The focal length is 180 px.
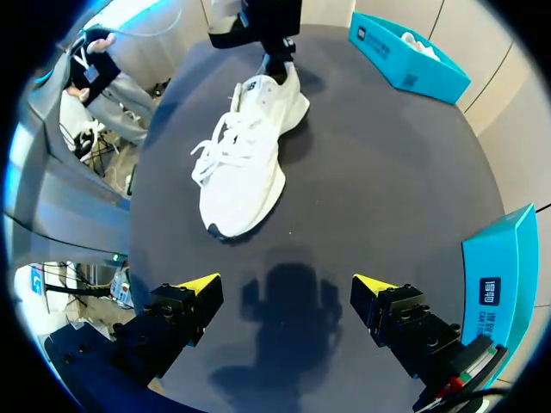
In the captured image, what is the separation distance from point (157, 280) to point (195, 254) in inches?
3.73

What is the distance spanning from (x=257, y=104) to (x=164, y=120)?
0.996 feet

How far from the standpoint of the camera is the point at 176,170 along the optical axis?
0.280m

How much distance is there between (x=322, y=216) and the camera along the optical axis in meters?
0.252

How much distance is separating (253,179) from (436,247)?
316 mm

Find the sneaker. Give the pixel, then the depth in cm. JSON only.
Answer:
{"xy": [244, 164], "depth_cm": 19.8}

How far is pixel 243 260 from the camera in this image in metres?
0.238

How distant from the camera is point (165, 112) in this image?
0.331 m

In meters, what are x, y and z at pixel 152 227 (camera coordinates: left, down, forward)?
(0.236, 0.028, 0.253)

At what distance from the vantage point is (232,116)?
197 millimetres

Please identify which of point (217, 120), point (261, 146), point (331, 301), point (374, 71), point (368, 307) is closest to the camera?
point (368, 307)

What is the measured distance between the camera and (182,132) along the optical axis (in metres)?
0.305

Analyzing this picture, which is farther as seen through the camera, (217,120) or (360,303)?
(217,120)

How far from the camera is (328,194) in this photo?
0.853 ft

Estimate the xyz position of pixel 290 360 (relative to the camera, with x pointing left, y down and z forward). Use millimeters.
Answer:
(-4, 216, 197)

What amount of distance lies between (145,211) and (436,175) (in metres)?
0.567

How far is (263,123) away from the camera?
0.199 meters

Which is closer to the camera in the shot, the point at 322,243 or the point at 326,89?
the point at 322,243
